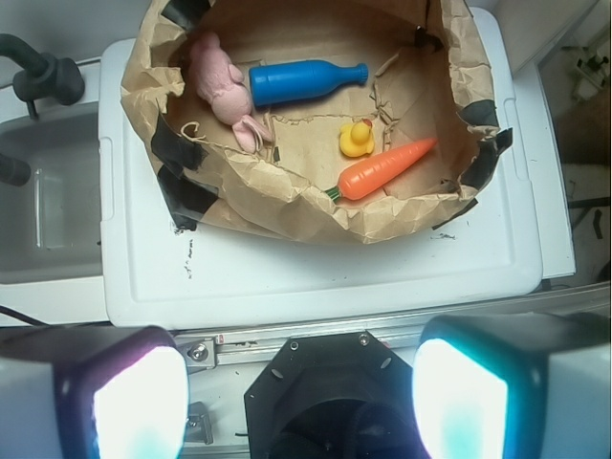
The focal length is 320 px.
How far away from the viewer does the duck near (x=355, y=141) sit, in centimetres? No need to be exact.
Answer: 28 centimetres.
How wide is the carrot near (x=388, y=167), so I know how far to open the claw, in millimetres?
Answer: 25 millimetres
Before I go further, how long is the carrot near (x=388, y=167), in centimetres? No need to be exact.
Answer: Maybe 10 centimetres.
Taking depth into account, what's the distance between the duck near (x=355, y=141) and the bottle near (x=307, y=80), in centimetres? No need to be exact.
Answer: Around 7 centimetres, point to point.
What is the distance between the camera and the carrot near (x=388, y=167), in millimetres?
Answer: Roughly 279 millimetres from the viewpoint.
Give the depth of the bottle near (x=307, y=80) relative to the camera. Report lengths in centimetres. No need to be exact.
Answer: Close to 28 centimetres.
